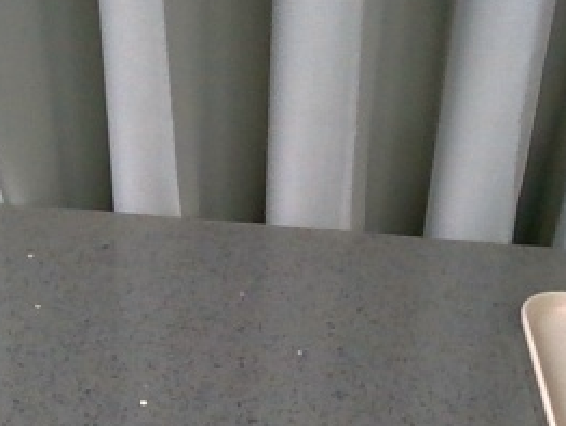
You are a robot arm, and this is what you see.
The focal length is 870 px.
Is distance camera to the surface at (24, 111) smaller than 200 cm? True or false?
true
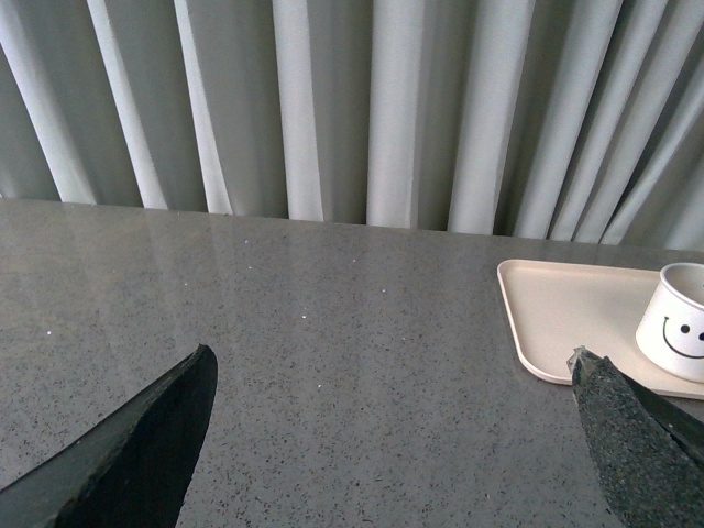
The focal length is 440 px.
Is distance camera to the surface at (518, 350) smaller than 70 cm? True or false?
true
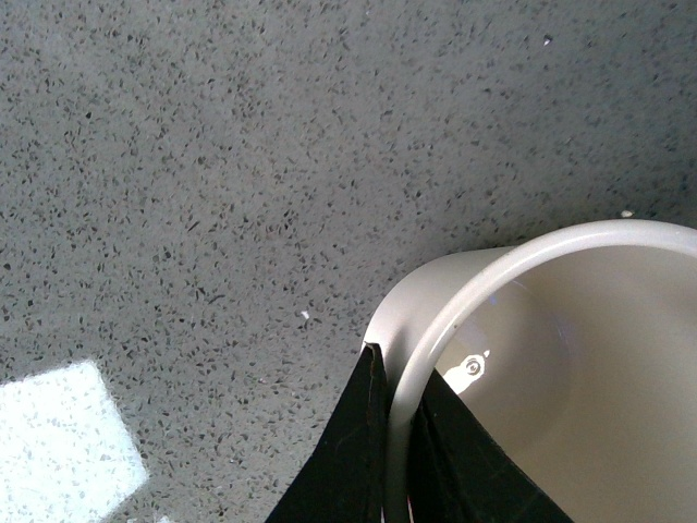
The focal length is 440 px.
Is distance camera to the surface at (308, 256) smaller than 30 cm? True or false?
true
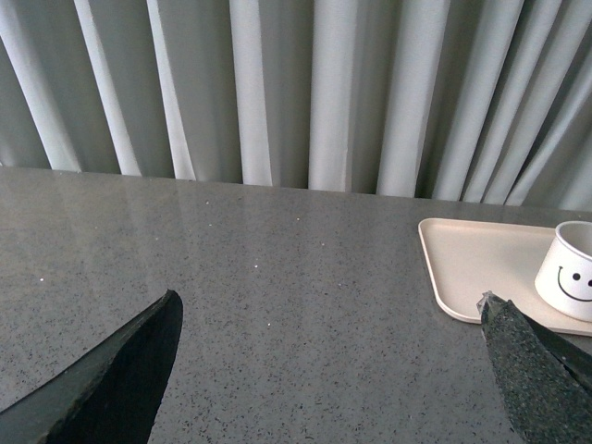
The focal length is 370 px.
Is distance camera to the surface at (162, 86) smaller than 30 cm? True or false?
false
